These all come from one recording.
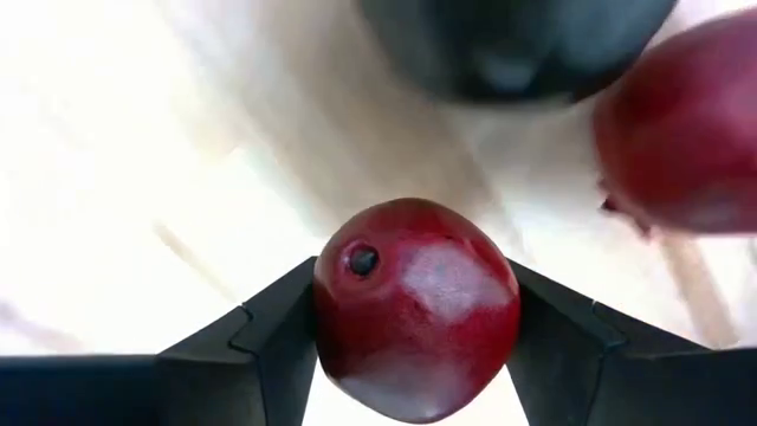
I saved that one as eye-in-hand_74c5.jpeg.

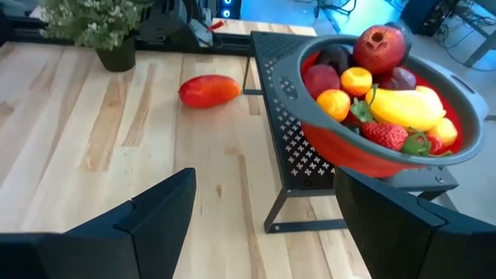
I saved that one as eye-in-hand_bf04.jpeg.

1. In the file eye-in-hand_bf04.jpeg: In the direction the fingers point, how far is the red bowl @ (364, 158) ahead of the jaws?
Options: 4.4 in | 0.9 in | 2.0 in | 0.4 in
4.4 in
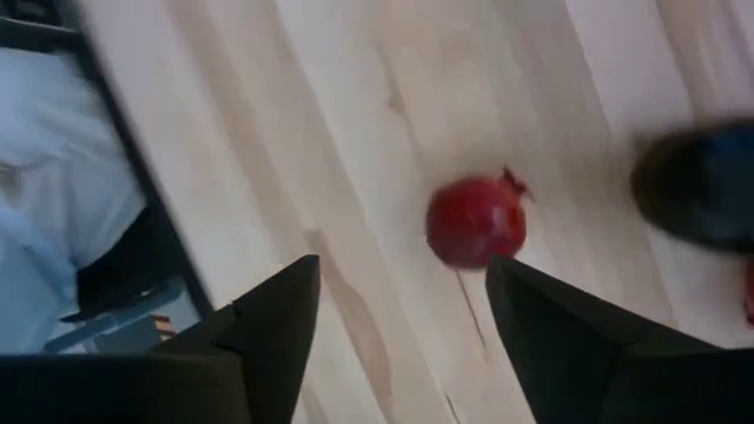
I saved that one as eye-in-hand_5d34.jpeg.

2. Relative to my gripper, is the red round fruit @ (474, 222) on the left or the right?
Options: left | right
right
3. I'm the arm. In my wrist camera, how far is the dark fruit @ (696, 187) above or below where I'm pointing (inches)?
0.5 in up.
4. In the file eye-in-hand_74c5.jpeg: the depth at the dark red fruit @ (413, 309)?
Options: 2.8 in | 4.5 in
2.8 in
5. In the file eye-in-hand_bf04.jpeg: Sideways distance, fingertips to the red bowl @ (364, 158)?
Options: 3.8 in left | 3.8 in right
3.8 in right
